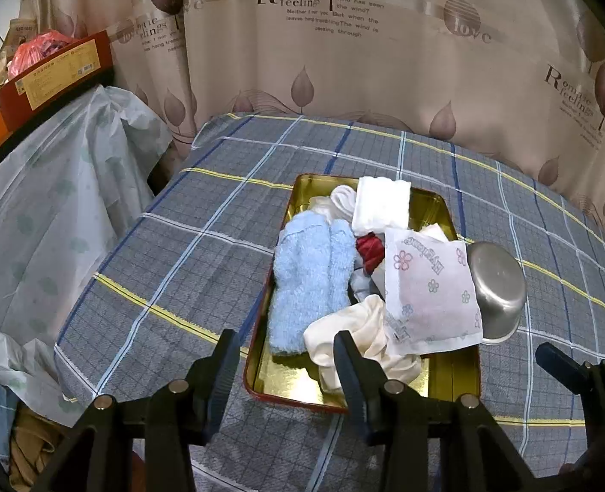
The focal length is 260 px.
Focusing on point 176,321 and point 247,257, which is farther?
point 247,257

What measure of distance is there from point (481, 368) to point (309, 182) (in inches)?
10.86

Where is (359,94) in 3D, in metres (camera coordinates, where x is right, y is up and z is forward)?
(0.115, 0.298, 0.447)

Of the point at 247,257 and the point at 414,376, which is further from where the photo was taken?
the point at 247,257

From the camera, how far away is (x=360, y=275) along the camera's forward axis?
21.0cm

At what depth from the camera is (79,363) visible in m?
0.181

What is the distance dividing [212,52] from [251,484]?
63.1 cm

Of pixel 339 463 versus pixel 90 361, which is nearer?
pixel 339 463

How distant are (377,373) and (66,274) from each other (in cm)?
77.5

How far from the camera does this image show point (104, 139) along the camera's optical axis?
20.63 inches

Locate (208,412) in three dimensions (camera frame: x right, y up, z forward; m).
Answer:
(-0.028, -0.050, 0.064)

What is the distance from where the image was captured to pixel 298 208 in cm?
29.1

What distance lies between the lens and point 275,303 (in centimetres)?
19.3

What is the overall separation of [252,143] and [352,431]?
1.458ft

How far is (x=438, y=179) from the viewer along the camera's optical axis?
0.381 m

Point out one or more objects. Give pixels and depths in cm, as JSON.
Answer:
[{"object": "folded white cloth", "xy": [379, 202], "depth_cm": 20.6}, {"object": "leaf-print curtain", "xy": [375, 76], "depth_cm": 40.6}, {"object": "light blue fluffy cloth", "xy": [311, 278], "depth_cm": 18.3}, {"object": "flower-printed white packet", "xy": [426, 294], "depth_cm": 15.8}, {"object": "cream cloth", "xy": [370, 326], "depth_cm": 16.2}, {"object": "gold tray", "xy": [447, 381], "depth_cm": 18.2}]

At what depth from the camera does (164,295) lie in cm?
24.3

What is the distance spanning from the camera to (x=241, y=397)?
7.23 inches
